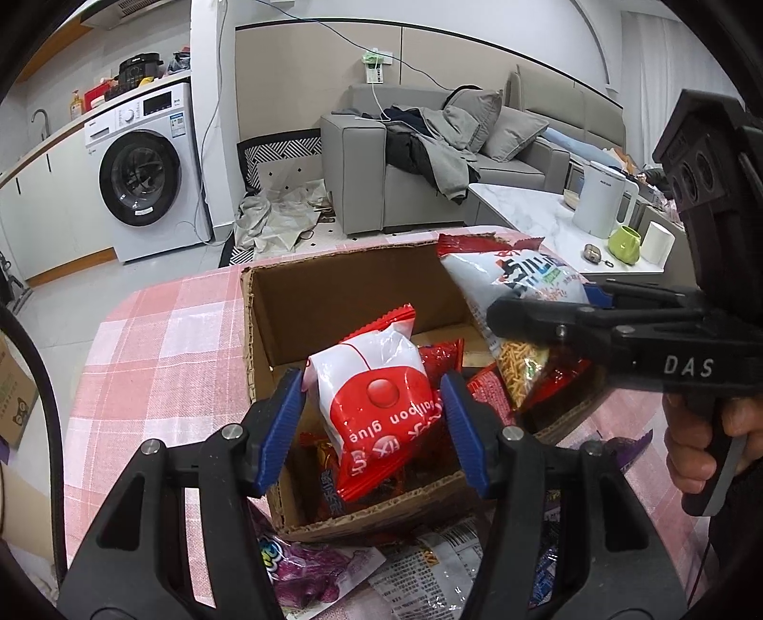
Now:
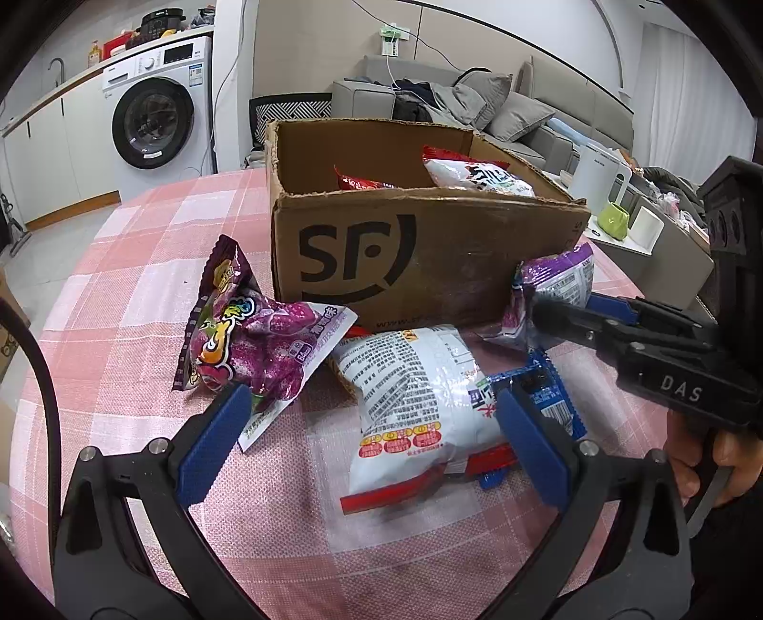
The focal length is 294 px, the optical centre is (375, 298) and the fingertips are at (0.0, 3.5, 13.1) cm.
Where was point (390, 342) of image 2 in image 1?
[413, 566]
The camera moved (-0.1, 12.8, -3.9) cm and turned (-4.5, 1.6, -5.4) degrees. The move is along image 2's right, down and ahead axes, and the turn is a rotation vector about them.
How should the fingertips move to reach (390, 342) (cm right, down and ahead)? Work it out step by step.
Same point in image 1: (413, 566)
Lens distortion: too large to triangulate
Estimated depth ~ 17.1 cm
Right of the camera = (x - centre x) * depth / focal length = (390 - 375) * 17.1 / 294 = 0.9 cm
Down from the camera = (y - centre y) * depth / focal length = (342 - 298) * 17.1 / 294 = 2.6 cm
From the fingertips = (right, down, depth) - fingertips = (0.9, 2.6, 17.1) - (0.0, 3.5, 13.1) = (0.9, -0.9, 4.0) cm
Between the fingers? no
